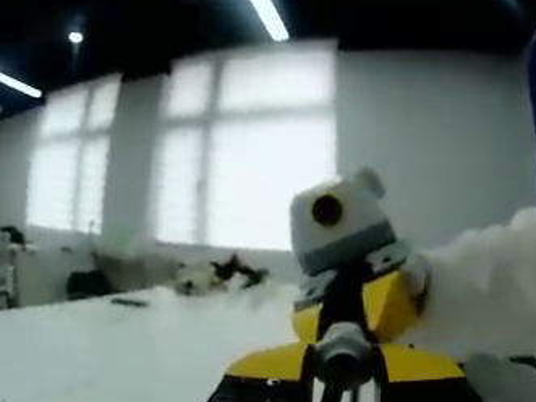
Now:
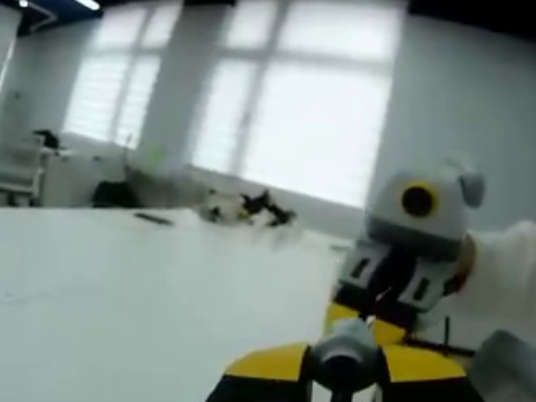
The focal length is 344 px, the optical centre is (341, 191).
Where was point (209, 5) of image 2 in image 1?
[146, 78]
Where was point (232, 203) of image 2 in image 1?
[203, 273]
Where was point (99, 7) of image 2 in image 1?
[41, 94]
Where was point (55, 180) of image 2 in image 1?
[28, 277]
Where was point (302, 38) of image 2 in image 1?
[241, 95]
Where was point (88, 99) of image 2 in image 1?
[45, 190]
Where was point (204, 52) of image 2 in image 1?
[150, 125]
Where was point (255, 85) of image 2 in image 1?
[204, 149]
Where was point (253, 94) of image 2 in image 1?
[204, 159]
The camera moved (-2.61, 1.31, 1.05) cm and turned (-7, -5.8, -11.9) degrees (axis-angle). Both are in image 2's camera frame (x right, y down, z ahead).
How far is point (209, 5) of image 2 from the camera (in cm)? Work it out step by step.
Same point in image 1: (146, 78)
Lens distortion: too large to triangulate
Estimated depth ≈ 267.7 cm
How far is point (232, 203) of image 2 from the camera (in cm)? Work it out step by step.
Same point in image 1: (203, 273)
Lens distortion: too large to triangulate
Estimated depth ≈ 169.6 cm
